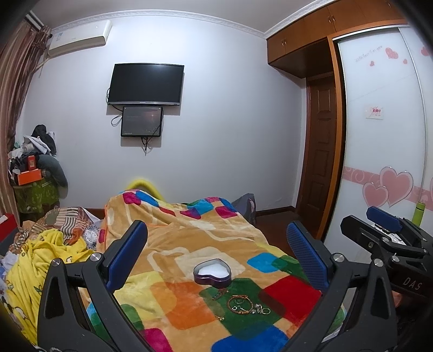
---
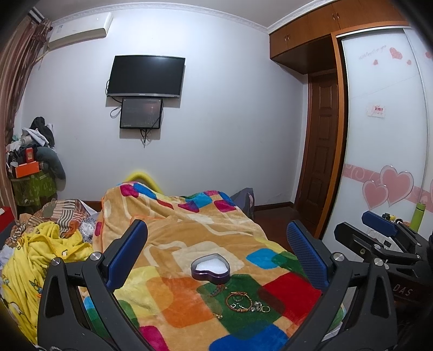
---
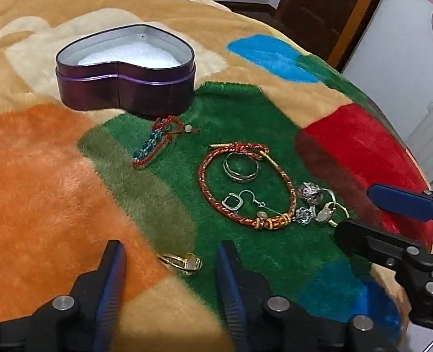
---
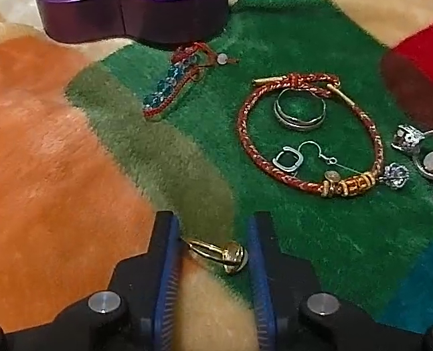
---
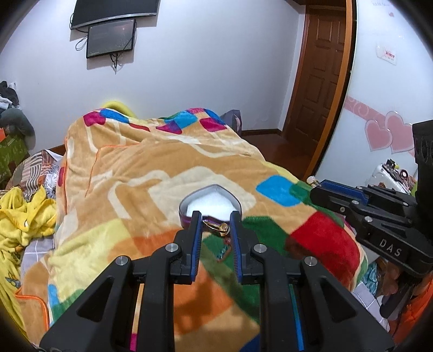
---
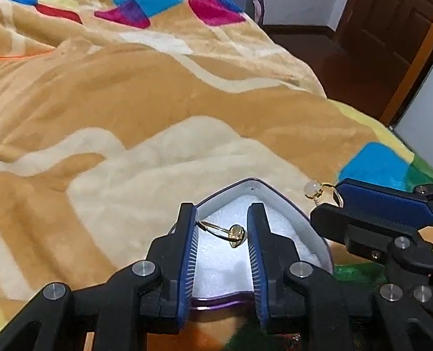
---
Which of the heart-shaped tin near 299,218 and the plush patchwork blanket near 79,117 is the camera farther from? The plush patchwork blanket
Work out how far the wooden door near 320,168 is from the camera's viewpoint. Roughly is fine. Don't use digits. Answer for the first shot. Six feet
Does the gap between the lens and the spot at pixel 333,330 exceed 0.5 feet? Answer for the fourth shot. No
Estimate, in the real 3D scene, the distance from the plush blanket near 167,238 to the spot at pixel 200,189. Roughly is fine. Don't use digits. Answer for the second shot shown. Four feet
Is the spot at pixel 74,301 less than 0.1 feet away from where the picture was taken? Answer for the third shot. No
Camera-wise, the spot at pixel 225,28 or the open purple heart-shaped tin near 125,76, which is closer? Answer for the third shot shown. The open purple heart-shaped tin near 125,76
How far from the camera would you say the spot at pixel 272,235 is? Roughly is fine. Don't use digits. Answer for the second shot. Five feet
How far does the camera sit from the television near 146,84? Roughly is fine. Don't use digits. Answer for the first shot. Four feet
